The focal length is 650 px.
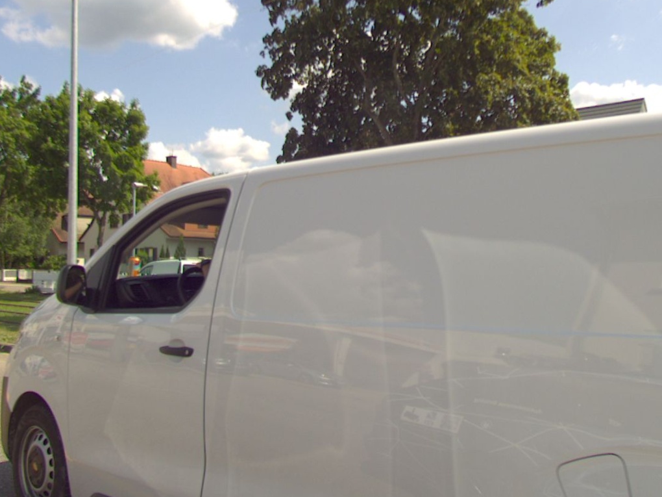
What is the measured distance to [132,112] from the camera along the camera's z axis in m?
30.7

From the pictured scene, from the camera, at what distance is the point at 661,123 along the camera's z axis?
1.70 m

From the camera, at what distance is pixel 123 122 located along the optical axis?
29.8 m

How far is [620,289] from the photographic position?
156 cm

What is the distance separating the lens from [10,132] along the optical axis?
1534 inches

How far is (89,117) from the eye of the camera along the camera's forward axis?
3003cm

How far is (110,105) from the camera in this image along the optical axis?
2946cm

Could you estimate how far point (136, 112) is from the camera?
1211 inches

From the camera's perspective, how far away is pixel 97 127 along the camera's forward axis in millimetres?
29670
